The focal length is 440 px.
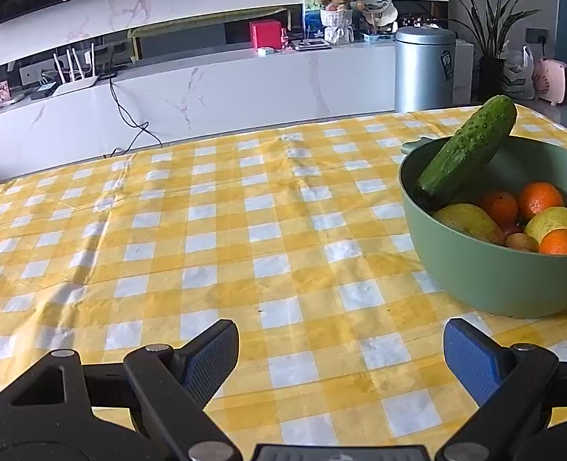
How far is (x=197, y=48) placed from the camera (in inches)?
74.20

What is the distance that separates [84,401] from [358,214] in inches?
14.81

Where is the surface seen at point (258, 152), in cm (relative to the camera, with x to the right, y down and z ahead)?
(-3.5, -10.4, 58.1)

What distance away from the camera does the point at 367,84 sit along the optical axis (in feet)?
5.941

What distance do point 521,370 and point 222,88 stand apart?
70.28 inches

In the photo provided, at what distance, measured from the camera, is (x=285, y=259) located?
14.99 inches

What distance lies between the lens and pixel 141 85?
1655 mm

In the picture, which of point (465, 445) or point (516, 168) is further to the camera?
point (516, 168)

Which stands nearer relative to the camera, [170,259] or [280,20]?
[170,259]

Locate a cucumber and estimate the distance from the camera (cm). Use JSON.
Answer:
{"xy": [470, 152], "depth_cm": 31.8}

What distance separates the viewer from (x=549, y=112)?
182.4 cm

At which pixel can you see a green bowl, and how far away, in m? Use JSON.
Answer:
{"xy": [500, 277], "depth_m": 0.247}

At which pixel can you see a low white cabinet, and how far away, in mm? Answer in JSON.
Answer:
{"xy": [221, 95], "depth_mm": 1743}

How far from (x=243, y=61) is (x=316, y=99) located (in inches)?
14.11

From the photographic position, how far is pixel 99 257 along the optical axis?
0.413 metres

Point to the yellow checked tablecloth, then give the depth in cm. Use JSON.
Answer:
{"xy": [221, 231], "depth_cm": 43.1}

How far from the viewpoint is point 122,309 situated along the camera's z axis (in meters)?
0.345

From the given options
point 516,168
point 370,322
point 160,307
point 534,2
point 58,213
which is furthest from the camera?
point 534,2

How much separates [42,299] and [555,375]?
40.1cm

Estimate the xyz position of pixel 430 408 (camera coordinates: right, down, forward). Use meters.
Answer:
(0.087, 0.109, 0.239)

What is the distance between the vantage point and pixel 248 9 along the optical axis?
1.796 meters
